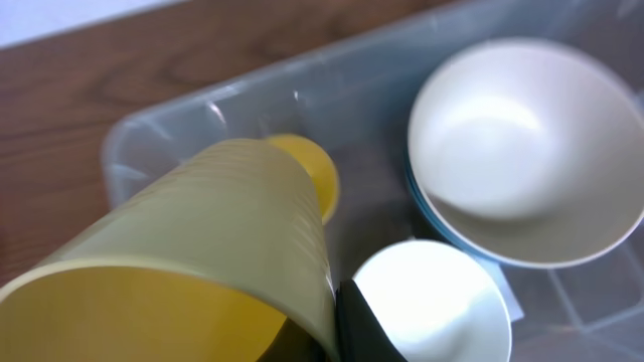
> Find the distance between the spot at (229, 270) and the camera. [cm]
6.1 centimetres
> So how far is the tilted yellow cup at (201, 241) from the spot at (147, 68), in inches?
15.4 inches
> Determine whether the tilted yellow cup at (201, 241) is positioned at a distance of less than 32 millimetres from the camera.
no
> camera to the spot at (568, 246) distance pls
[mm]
226 millimetres
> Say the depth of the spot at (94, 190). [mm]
346 millimetres
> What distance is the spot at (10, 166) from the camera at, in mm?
359 millimetres
